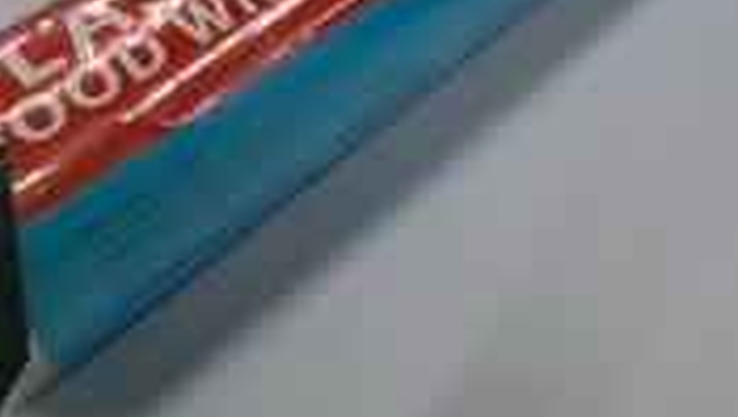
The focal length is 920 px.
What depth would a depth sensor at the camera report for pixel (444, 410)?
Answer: approximately 6.7 inches
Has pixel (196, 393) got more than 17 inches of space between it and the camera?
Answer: no
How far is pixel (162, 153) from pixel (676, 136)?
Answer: approximately 4.5 inches
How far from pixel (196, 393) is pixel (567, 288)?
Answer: approximately 3.0 inches
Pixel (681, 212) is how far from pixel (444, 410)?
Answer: approximately 2.6 inches
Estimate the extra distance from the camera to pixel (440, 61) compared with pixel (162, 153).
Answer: approximately 1.5 inches
